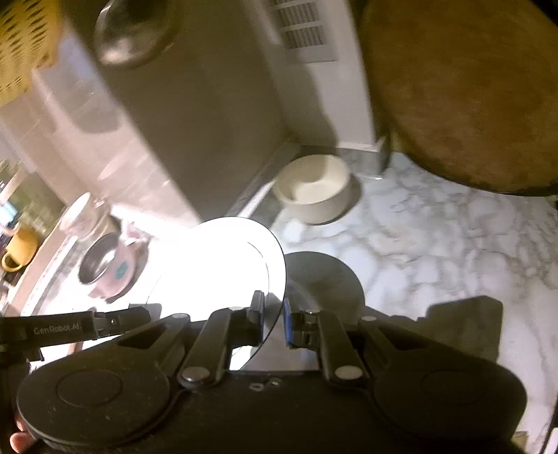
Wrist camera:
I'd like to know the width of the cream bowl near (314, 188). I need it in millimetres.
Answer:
116mm
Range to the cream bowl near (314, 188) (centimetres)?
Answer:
43.6cm
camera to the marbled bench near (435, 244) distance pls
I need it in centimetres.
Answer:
29.6cm
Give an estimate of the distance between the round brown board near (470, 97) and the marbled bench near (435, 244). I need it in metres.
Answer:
0.210m
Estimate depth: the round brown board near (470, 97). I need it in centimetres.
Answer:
23.4cm
